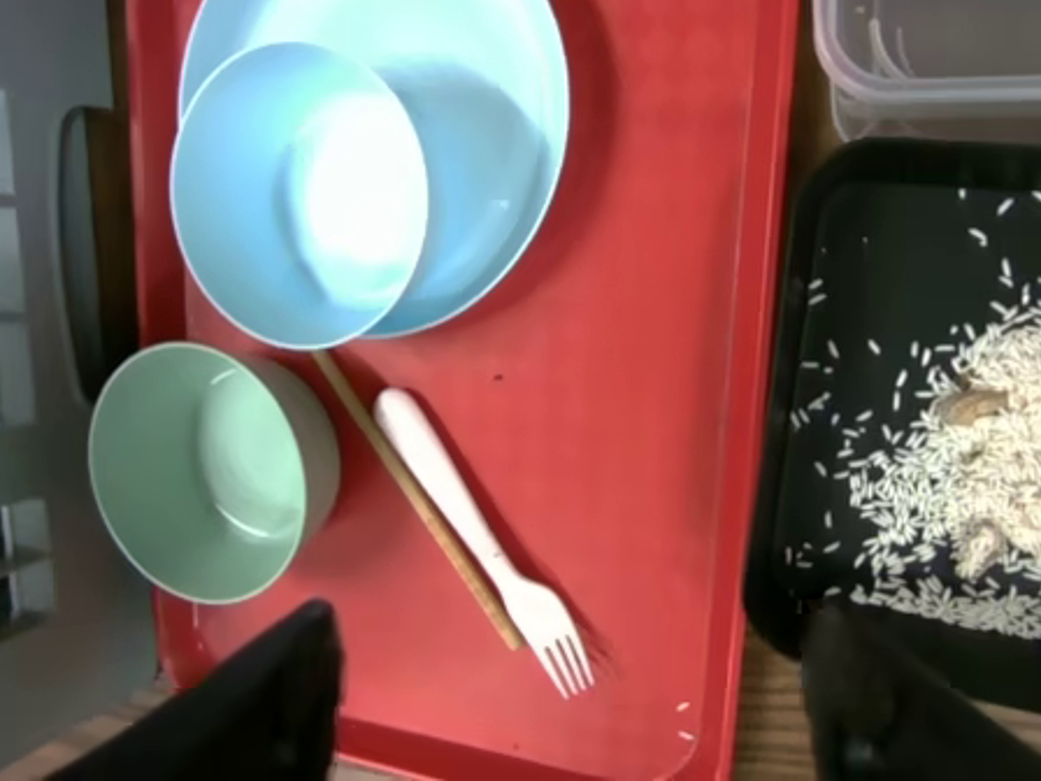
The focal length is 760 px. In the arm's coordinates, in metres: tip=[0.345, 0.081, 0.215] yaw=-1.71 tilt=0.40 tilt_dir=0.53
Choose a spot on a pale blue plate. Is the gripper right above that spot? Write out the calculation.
Pale blue plate: at (431, 10)
Going straight down, the gripper lands at: (711, 385)
Gap right in the image ≈ -0.120 m
Gap up in the image ≈ 0.154 m
Image right, in the arm's axes = (cos(yaw), sin(yaw)) = (cos(-1.71), sin(-1.71)) = (-0.139, -0.990)
Image up, in the arm's axes = (-sin(yaw), cos(yaw)) = (0.990, -0.139)
Move = gap right × image right + gap up × image up = -0.120 × (-0.139, -0.990) + 0.154 × (0.990, -0.139) = (0.169, 0.097) m
Goal = tip + move = (0.345, 0.081) + (0.169, 0.097) = (0.514, 0.178) m
Length of the move = √(0.169² + 0.097²) = 0.195 m
Lined up (within 0.02 m)? 0.195 ≥ 0.02, so no
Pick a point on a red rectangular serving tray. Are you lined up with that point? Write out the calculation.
Red rectangular serving tray: at (586, 384)
Going straight down, the gripper lands at: (711, 385)
Gap right in the image ≈ -0.053 m
Gap up in the image ≈ -0.002 m
Image right, in the arm's axes = (cos(yaw), sin(yaw)) = (cos(-1.71), sin(-1.71)) = (-0.139, -0.990)
Image up, in the arm's axes = (-sin(yaw), cos(yaw)) = (0.990, -0.139)
Move = gap right × image right + gap up × image up = -0.053 × (-0.139, -0.990) + (-0.002) × (0.990, -0.139) = (0.005, 0.053) m
Goal = tip + move = (0.345, 0.081) + (0.005, 0.053) = (0.350, 0.134) m
Length of the move = √(0.005² + 0.053²) = 0.053 m
Lined up (within 0.02 m)? 0.053 ≥ 0.02, so no
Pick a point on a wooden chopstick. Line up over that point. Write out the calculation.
Wooden chopstick: at (359, 412)
Going straight down, the gripper lands at: (711, 385)
Gap right in the image ≈ -0.160 m
Gap up in the image ≈ -0.019 m
Image right, in the arm's axes = (cos(yaw), sin(yaw)) = (cos(-1.71), sin(-1.71)) = (-0.139, -0.990)
Image up, in the arm's axes = (-sin(yaw), cos(yaw)) = (0.990, -0.139)
Move = gap right × image right + gap up × image up = -0.160 × (-0.139, -0.990) + (-0.019) × (0.990, -0.139) = (0.003, 0.161) m
Goal = tip + move = (0.345, 0.081) + (0.003, 0.161) = (0.348, 0.242) m
Length of the move = √(0.003² + 0.161²) = 0.161 m
Lined up to begin with (within 0.02 m)? 0.161 ≥ 0.02, so no
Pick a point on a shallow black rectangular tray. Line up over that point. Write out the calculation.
Shallow black rectangular tray: at (907, 270)
Going straight down, the gripper lands at: (711, 385)
Gap right in the image ≈ 0.071 m
Gap up in the image ≈ 0.046 m
Image right, in the arm's axes = (cos(yaw), sin(yaw)) = (cos(-1.71), sin(-1.71)) = (-0.139, -0.990)
Image up, in the arm's axes = (-sin(yaw), cos(yaw)) = (0.990, -0.139)
Move = gap right × image right + gap up × image up = 0.071 × (-0.139, -0.990) + 0.046 × (0.990, -0.139) = (0.036, -0.077) m
Goal = tip + move = (0.345, 0.081) + (0.036, -0.077) = (0.381, 0.004) m
Length of the move = √(0.036² + (-0.077)²) = 0.085 m
Lined up to begin with (within 0.02 m)? 0.085 ≥ 0.02, so no
